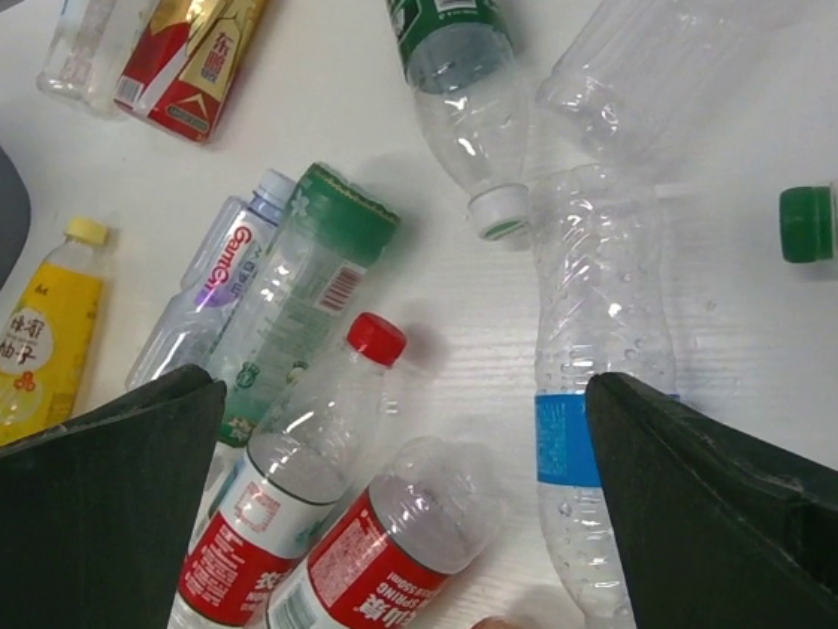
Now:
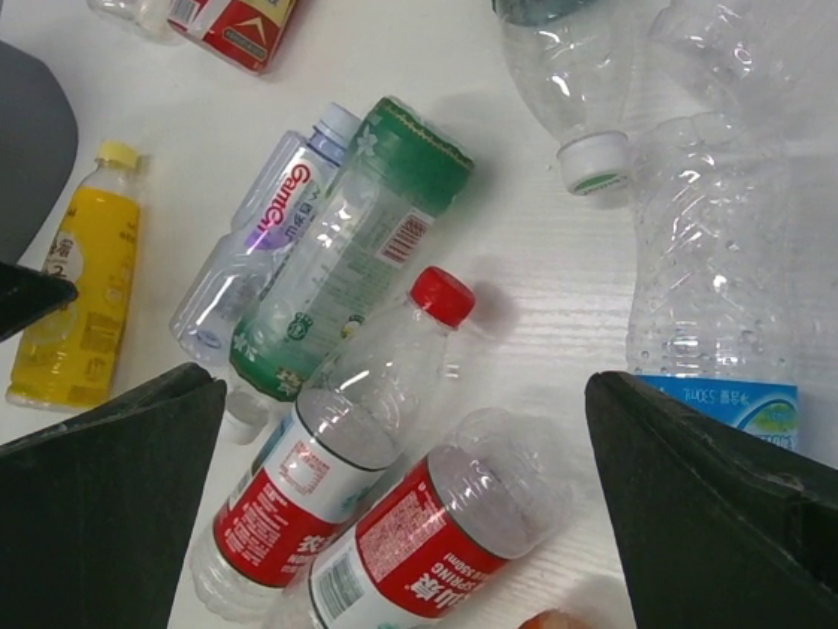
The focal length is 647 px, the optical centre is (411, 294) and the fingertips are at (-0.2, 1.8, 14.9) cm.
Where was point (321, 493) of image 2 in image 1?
[275, 530]
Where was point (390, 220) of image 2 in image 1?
[325, 272]
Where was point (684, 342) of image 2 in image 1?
[581, 363]
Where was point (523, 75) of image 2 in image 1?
[435, 137]
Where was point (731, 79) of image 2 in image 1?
[603, 136]
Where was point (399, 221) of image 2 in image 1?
[333, 273]
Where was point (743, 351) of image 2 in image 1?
[629, 367]
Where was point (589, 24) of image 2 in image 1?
[488, 92]
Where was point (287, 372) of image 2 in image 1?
[238, 419]
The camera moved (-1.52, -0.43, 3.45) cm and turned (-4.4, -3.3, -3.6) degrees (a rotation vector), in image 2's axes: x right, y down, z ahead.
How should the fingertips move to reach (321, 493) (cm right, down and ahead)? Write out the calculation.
In image 1: (275, 530)
Lens distortion: small
With the camera's turn undone = (275, 530) rotated by (4.4, 3.3, 3.6) degrees = (304, 466)
Disparity in y = 466 - 493 = -27 px
Pixels from centre = 466 - 294 = 172 px
Depth = (focal length * move down - pixels from centre * move ahead) / disparity = (647 * (-0.43) - 172 * 3.45) / (-27) = (-278.21 - 593.4) / (-27) = -871.61 / (-27) = 32.3 cm
Right of the camera = (x - centre x) * depth / focal length = (321 - 411) * 32.3 / 647 = -4.5 cm
Down from the camera = (y - centre y) * depth / focal length = (493 - 294) * 32.3 / 647 = 9.9 cm
Offset = (right, down, depth) - fingertips = (-4.5, 9.9, 32.3) - (-0.2, 1.8, 14.9) = (-4.3, 8.1, 17.4) cm
If I closed now, would that point be between the fingertips? no
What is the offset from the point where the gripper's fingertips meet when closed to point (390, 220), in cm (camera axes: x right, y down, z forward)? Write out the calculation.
In image 1: (325, 272)
Lens distortion: small
With the camera's turn undone = (325, 272) rotated by (4.4, 3.3, 3.6) degrees = (365, 218)
Disparity in x = 365 - 390 = -25 px
Pixels from centre = 365 - 411 = -46 px
Depth = (focal length * move right - pixels from centre * move ahead) / disparity = (647 * (-1.52) - (-46) * 3.45) / (-25) = (-983.44 - (-158.7)) / (-25) = -824.74 / (-25) = 33.0 cm
Right of the camera = (x - centre x) * depth / focal length = (390 - 411) * 33.0 / 647 = -1.1 cm
Down from the camera = (y - centre y) * depth / focal length = (220 - 294) * 33.0 / 647 = -3.8 cm
Offset = (right, down, depth) - fingertips = (-1.1, -3.8, 33.0) - (-0.2, 1.8, 14.9) = (-0.9, -5.6, 18.1) cm
If I closed now, would that point be between the fingertips? no
